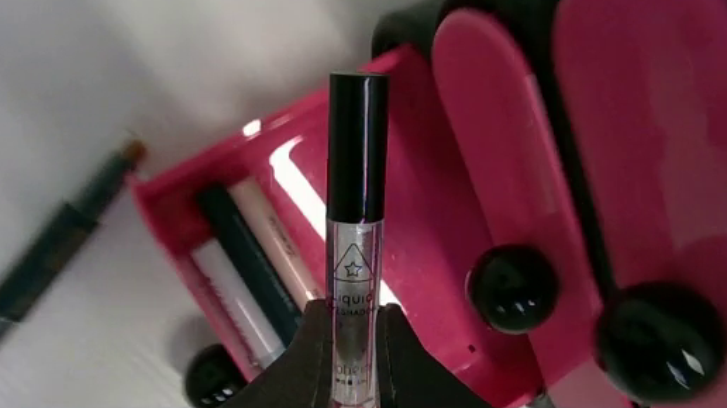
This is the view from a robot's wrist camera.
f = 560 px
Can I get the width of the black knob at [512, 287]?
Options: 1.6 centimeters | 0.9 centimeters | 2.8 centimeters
2.8 centimeters
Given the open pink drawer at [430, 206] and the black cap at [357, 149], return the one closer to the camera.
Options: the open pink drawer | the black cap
the black cap
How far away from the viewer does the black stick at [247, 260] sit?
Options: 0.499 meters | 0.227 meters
0.227 meters
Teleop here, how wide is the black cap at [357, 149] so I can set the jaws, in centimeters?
1.3 centimeters
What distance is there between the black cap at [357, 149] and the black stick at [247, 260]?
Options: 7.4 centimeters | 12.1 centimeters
12.1 centimeters
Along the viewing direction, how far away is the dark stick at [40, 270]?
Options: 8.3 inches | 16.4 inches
8.3 inches
